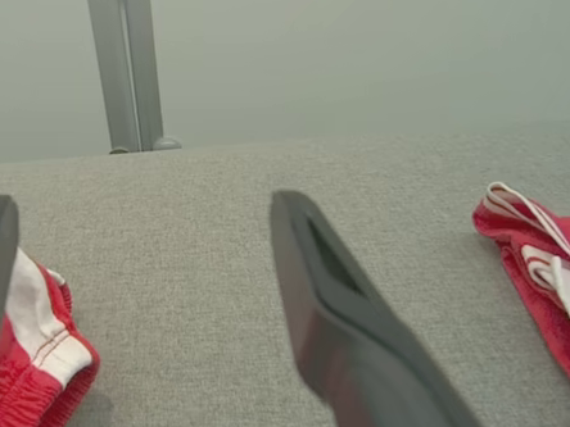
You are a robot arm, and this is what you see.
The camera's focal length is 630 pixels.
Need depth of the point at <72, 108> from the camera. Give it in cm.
roughly 65.3 centimetres
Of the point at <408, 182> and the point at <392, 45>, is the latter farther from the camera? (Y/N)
Y
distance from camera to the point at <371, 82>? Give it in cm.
roughly 67.5 centimetres
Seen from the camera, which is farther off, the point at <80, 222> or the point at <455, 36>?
the point at <455, 36>
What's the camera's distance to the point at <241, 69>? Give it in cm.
roughly 65.2 centimetres
